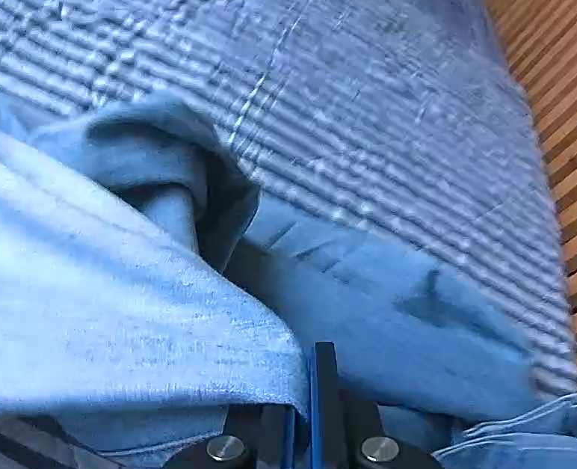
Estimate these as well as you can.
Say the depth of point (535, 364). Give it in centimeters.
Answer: 38.3 cm
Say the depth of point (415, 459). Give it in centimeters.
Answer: 7.3 cm
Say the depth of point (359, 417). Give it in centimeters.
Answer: 9.1 cm
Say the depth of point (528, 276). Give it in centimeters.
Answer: 44.8 cm
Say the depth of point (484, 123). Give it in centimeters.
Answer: 59.2 cm
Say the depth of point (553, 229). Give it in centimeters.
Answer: 53.1 cm
